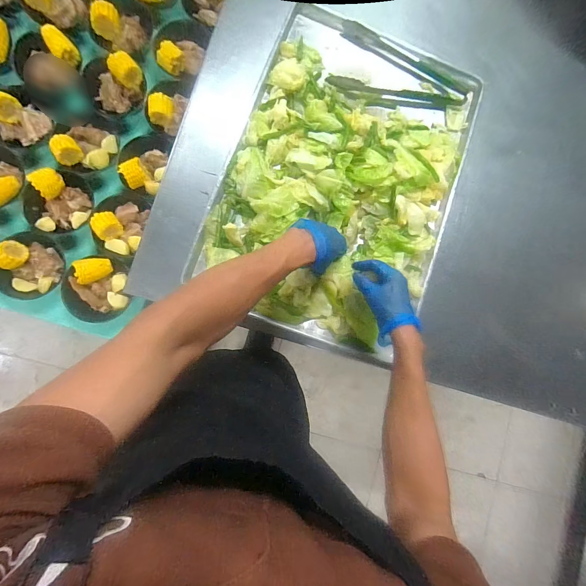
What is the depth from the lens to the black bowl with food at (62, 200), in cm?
65.7
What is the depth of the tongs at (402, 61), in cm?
64.8
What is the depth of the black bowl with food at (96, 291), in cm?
64.4
